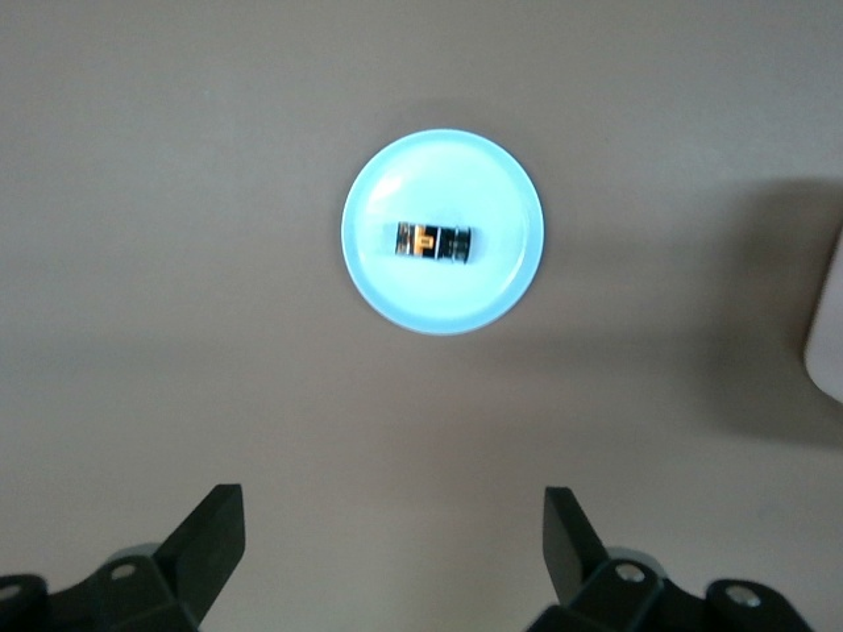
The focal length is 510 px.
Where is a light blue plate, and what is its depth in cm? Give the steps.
Pixel: (449, 178)
Edges: (442, 129), (442, 333)
Apparent size = 333 - 129 = 204 px
True size ≈ 18.6 cm
Distance = focal length × true size / apparent size = 510 × 18.6 / 204 = 46.5 cm
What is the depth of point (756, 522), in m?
0.539
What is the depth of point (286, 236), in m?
0.491
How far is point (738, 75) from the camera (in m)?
0.445
